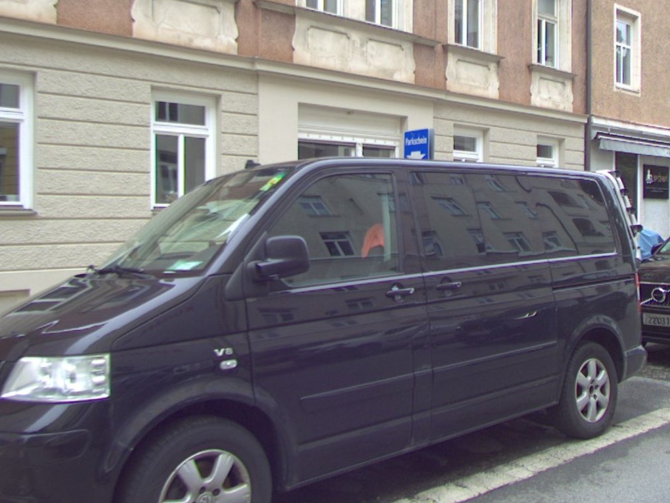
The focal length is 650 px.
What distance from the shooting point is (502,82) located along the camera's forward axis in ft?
45.8

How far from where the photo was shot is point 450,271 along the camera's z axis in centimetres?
382

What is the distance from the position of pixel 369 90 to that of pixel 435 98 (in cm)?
164

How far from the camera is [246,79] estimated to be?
10.3 meters

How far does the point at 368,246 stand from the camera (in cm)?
404

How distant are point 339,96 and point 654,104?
10.9 metres

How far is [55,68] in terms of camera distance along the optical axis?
8748mm

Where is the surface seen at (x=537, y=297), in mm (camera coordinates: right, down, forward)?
(1323, 286, 4216)

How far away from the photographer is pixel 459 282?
3.79 metres

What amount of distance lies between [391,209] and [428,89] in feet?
30.1

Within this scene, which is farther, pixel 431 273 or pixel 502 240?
pixel 502 240

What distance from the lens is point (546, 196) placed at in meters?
4.31

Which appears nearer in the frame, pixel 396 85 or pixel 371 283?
pixel 371 283

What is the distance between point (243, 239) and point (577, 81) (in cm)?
1444

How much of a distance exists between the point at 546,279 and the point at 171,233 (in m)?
2.52

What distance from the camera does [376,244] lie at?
4.03m

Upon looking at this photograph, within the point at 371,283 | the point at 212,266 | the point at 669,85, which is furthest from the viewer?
the point at 669,85

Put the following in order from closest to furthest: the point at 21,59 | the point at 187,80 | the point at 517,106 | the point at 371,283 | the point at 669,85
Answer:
1. the point at 371,283
2. the point at 21,59
3. the point at 187,80
4. the point at 517,106
5. the point at 669,85

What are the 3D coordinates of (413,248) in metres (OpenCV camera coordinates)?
(0.44, -0.02, 3.63)

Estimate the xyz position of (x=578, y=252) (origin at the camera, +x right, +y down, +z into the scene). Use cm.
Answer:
(176, 0, 464)

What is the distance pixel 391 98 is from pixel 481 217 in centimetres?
847

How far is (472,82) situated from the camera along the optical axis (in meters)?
13.3
